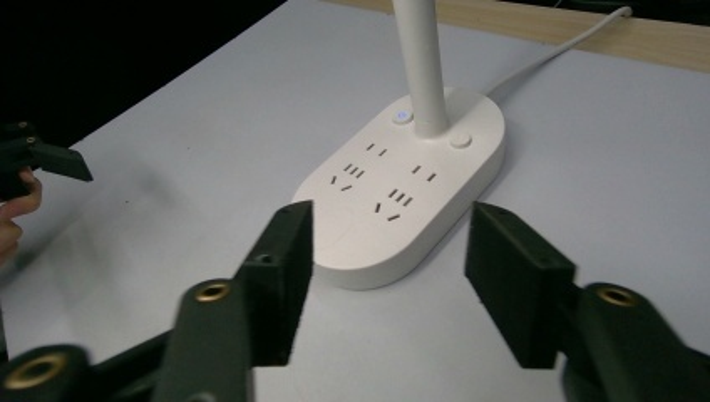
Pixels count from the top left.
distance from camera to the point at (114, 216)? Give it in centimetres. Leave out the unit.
35.6
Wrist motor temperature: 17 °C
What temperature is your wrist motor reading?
My wrist motor is reading 17 °C.
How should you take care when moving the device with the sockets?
Move it gently, without tugging its cable.
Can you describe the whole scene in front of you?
A device with a rounded, oblong base, socket slots, two round buttons and an upright post stands on a pale tabletop, with a cable trailing off behind it. My two dark gripper jaws are in the foreground. At the left edge, part of a hand is visible next to another dark object.
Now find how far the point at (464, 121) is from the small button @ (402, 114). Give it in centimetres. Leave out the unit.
4.7
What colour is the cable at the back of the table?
The cable is white.
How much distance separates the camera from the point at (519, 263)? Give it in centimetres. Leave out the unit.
7.8
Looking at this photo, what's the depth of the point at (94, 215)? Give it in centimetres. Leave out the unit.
36.6
